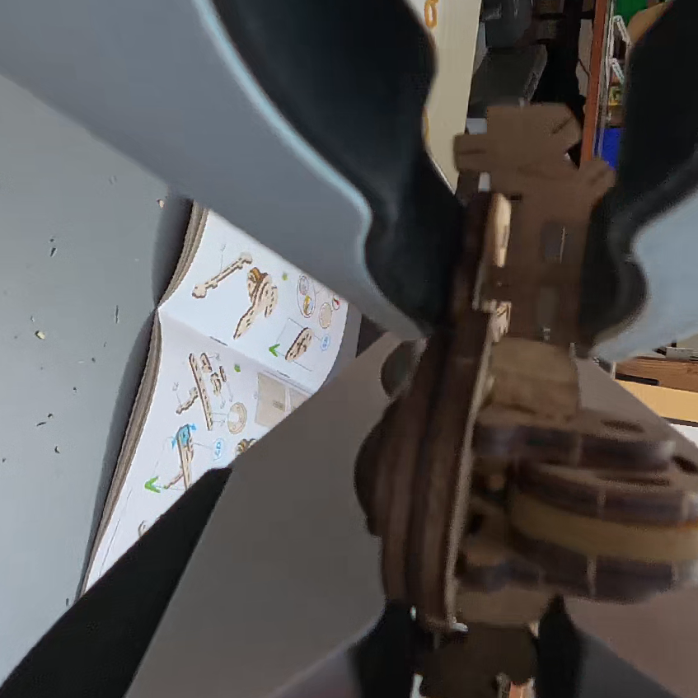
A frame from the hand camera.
(1) I'd like to know the distance between the spot at pixel (x=264, y=535) and the spot at pixel (x=289, y=13).
a. 6 cm b. 3 cm c. 13 cm
Solution: a
(2) Let me know whether the spot at pixel (x=134, y=331) is farther from the camera than 19 cm.
a. Yes b. No
Solution: a
(3) What's the camera depth reading for the spot at pixel (x=264, y=535)?
a. 9 cm b. 18 cm
Solution: a
(4) Judging by depth only, is the spot at pixel (x=289, y=13) nearer to the viewer than the spot at pixel (x=136, y=452)?
a. No b. Yes
Solution: b
(5) Estimate how far the spot at pixel (x=134, y=331) lies from the spot at pixel (x=136, y=452) in the physical scene.
a. 5 cm b. 7 cm
Solution: a
